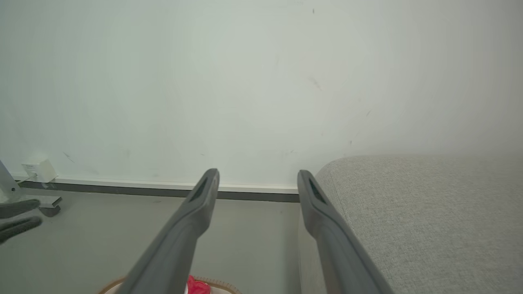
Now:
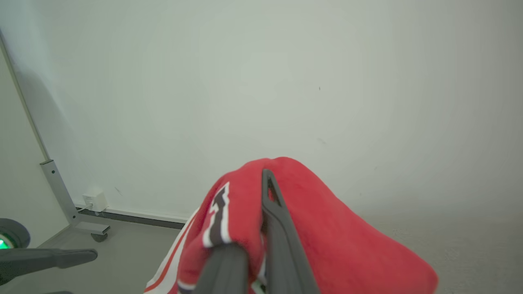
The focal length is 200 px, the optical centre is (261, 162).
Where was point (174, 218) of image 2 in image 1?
[144, 184]
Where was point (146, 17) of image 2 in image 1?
out of view
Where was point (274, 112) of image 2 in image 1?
[258, 45]
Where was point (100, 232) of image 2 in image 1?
[50, 205]
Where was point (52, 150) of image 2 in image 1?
out of view
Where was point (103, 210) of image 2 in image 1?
[52, 180]
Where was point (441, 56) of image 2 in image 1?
out of view
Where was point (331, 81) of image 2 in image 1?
out of view
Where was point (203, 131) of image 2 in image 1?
[169, 72]
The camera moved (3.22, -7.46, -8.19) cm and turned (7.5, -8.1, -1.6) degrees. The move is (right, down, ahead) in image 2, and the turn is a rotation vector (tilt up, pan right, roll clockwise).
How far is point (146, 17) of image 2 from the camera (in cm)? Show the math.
In image 1: out of view, so can't triangulate
Depth ≈ 58.4 cm
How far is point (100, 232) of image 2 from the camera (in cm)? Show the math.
In image 1: (50, 205)
Lens distortion: too large to triangulate
Depth ≈ 81.3 cm
